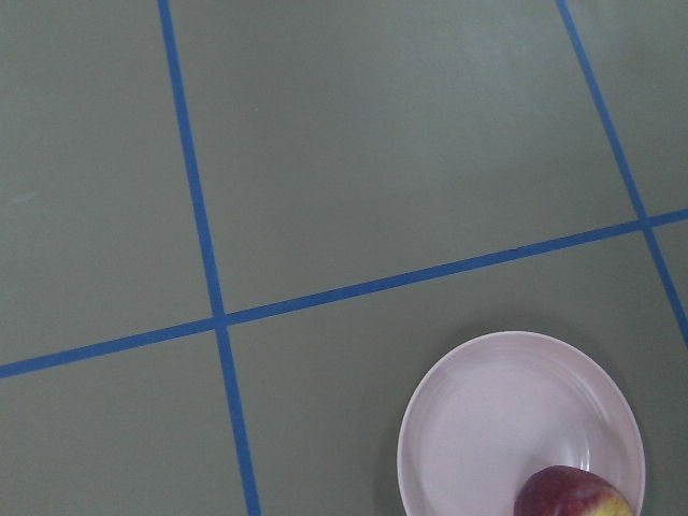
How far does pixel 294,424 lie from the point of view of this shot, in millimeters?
I'd estimate 411 mm.
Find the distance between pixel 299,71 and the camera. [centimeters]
Estimated at 48.6 cm.
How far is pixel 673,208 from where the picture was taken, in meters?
I'd estimate 0.483 m.
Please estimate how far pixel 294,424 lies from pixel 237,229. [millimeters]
Approximately 174 mm.
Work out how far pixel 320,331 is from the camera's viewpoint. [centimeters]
Roughly 43.0 cm.
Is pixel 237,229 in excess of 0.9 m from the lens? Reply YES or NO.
NO
